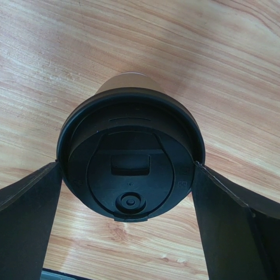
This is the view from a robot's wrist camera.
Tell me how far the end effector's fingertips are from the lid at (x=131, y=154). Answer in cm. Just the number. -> 2.1
